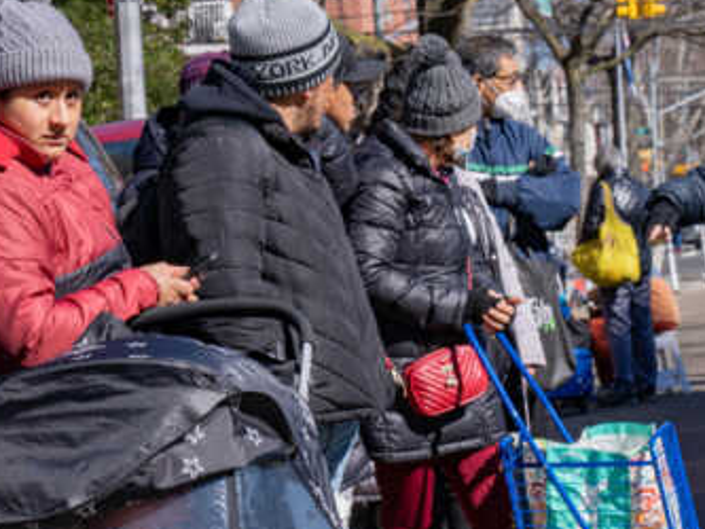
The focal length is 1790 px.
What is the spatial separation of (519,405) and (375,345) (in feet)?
5.85

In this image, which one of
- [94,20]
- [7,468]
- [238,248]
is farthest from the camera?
[94,20]

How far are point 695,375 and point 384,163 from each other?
10729mm

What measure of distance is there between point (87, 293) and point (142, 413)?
741 mm

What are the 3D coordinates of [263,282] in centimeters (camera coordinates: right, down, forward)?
(-23, 5, 465)

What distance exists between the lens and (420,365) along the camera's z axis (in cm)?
566

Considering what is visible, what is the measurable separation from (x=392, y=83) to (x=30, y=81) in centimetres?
271

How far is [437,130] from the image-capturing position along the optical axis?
5800 millimetres

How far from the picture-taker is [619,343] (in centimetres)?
1344

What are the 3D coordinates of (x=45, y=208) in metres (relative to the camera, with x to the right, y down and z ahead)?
(-0.67, -0.12, 3.89)

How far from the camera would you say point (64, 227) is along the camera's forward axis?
392cm

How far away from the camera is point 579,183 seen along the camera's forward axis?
8.33m

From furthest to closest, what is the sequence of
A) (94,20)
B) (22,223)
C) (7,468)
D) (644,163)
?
1. (644,163)
2. (94,20)
3. (22,223)
4. (7,468)

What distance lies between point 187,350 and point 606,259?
8857 mm

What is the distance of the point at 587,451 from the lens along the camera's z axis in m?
5.56

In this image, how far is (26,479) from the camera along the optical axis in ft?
10.2

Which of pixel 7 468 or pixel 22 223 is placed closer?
pixel 7 468

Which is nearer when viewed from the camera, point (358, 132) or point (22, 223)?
point (22, 223)

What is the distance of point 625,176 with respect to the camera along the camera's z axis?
1395 cm

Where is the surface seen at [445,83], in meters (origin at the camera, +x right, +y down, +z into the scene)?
(0.30, -0.59, 5.84)

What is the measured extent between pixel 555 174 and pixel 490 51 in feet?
2.09

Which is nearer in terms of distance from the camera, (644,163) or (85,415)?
(85,415)

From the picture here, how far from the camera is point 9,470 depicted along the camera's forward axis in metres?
3.13
